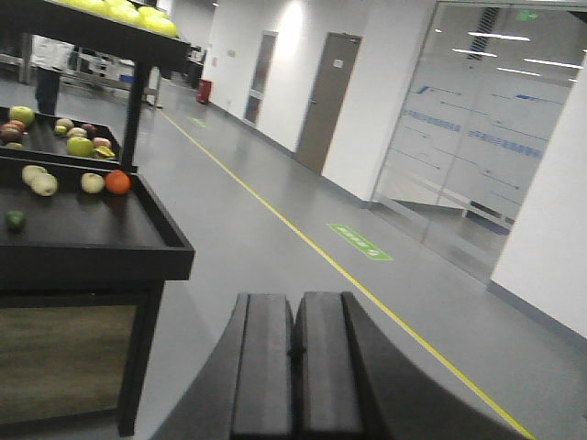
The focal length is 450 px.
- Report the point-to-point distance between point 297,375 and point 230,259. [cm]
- approx. 307 centimetres
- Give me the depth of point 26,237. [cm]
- approx. 129 centimetres
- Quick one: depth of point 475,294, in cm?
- approx. 383 centimetres
